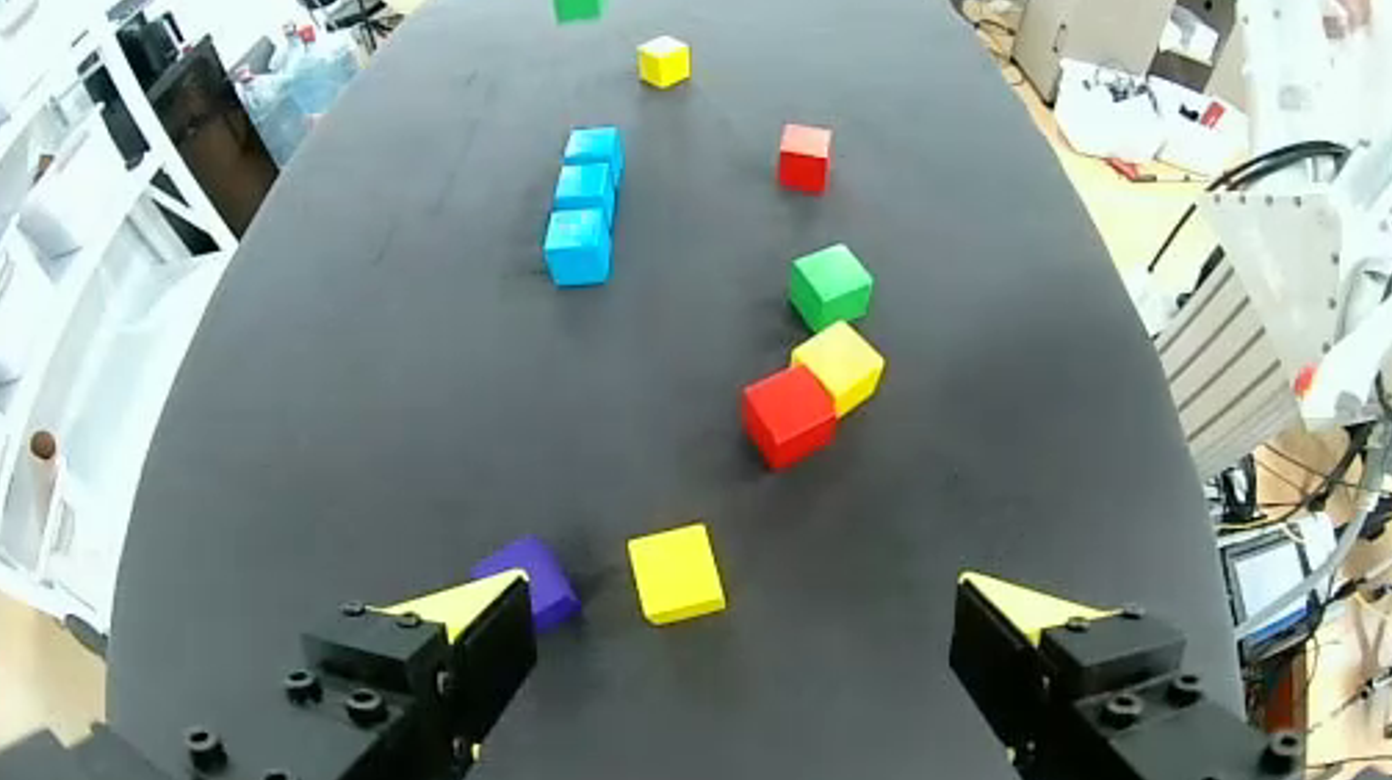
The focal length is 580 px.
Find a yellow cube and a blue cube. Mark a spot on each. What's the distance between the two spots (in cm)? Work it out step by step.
Yellow cube: pixel (673, 562), depth: about 21.1 cm
Blue cube: pixel (577, 247), depth: about 29.4 cm
Difference in the image plane: about 15.0 cm
Depth difference = 29.4 - 21.1 = 8.3 cm
Straight-line distance = sqrt(difference in the image plane^2 + depth difference^2) = sqrt(15.0^2 + 8.3^2) = 17.1 cm
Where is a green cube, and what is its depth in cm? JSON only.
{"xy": [828, 280], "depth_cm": 28.2}
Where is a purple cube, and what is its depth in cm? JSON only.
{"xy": [552, 593], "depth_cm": 20.3}
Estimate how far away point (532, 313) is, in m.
0.308
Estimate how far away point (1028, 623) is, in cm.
7.9
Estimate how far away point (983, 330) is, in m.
0.303
